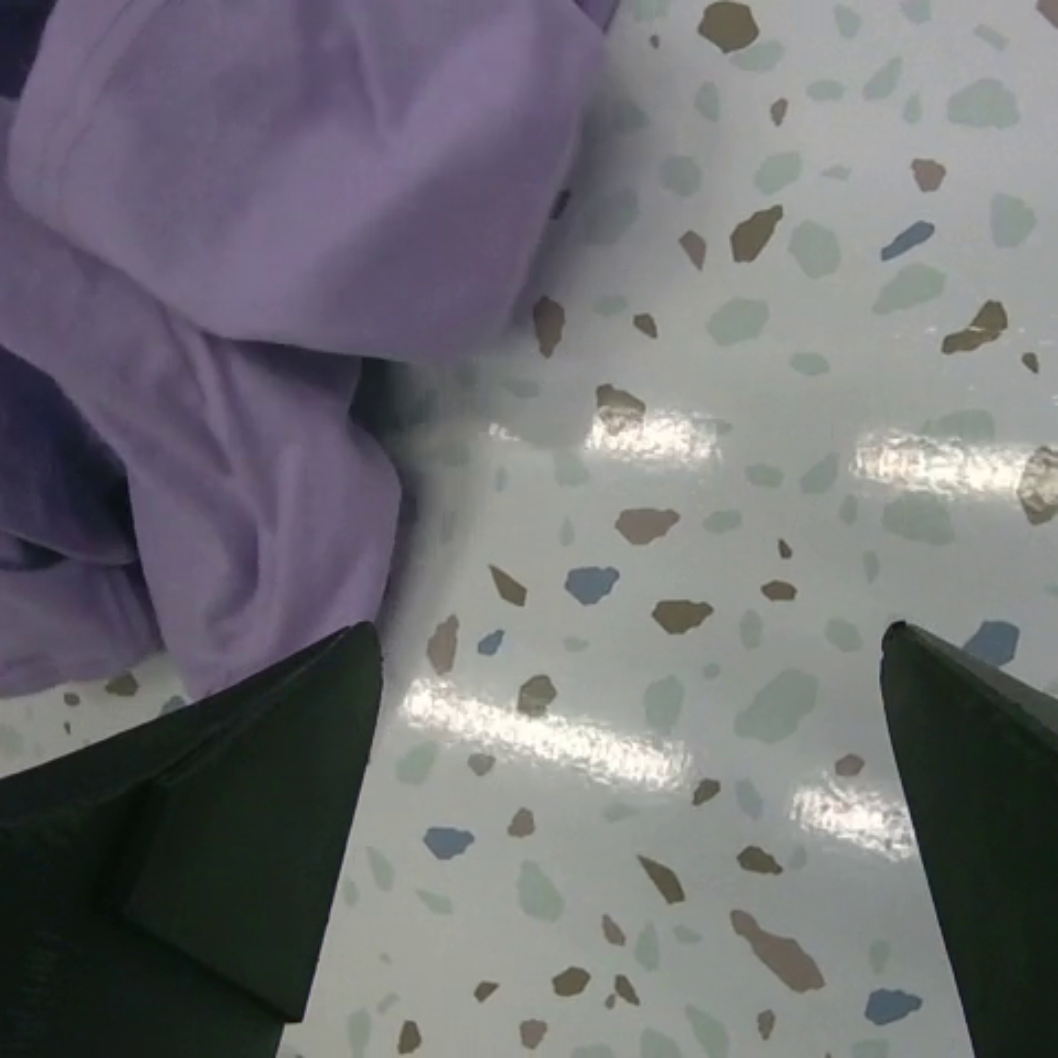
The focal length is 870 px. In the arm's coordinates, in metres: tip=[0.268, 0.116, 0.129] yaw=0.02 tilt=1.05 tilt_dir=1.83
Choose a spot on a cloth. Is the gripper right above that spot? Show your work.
Cloth: pixel (146, 472)
Where the gripper would land: (783, 649)
Offset right in the image: about -0.199 m
Offset up in the image: about 0.058 m
Image right, in the arm's axes = (cos(yaw), sin(yaw)) = (cos(0.02), sin(0.02)) = (1.000, 0.020)
Image up, in the arm's axes = (-sin(yaw), cos(yaw)) = (-0.020, 1.000)
Move = offset right * image right + offset up * image up = -0.199 * (1.000, 0.020) + 0.058 * (-0.020, 1.000) = (-0.200, 0.054) m
Target = tip + move = (0.268, 0.116) + (-0.200, 0.054) = (0.068, 0.170) m
Length of the move = sqrt((-0.200)^2 + 0.054^2) = 0.207 m
Lined up (within 0.02 m)? 0.207 >= 0.02, so no
